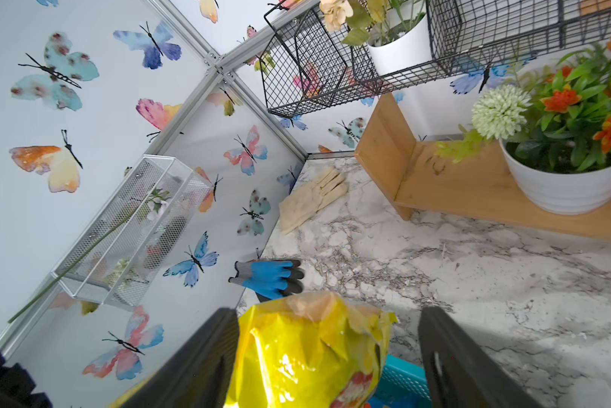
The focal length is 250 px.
Operator: The gripper should point straight at the teal basket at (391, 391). How far must it move in each in-plane direction? Measure in m.
Robot: The planar move that aligns the end effector with the teal basket is 0.11 meters right and 0.37 meters down.
Operator: Is the white flower pot at (406, 52) positioned less than 0.2 meters from the arm's fingertips?
Robot: no
Operator: how far forward must the claw go to be level with the teal basket
Measure in m.
Robot: The approach-axis offset between the TCP and the teal basket is 0.16 meters.
